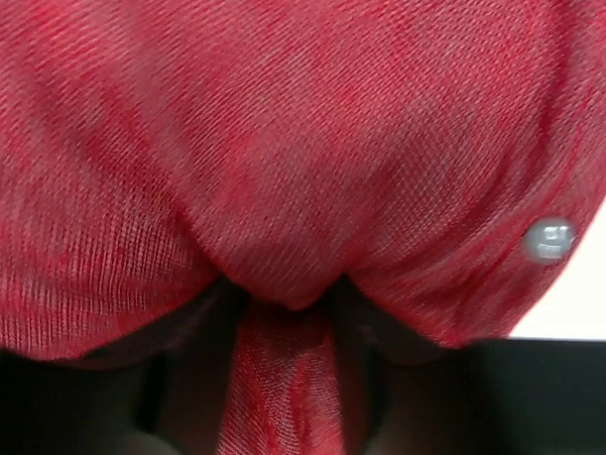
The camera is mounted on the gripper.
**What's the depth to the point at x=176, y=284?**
about 0.165m

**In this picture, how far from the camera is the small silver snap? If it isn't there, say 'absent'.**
about 0.173m

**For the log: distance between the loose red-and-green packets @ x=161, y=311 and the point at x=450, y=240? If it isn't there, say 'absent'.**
absent

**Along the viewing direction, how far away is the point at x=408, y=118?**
about 0.153m

